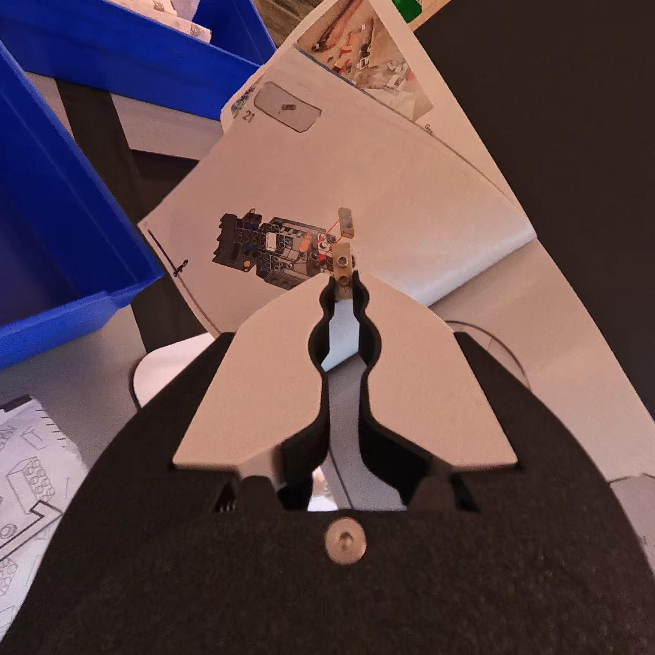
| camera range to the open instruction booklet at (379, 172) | 14.6 cm. |
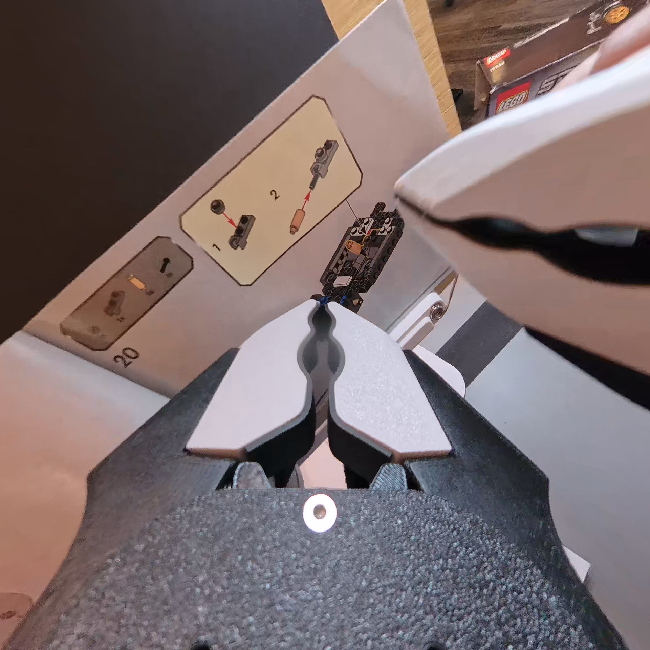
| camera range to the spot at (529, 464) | 6.2 cm. |
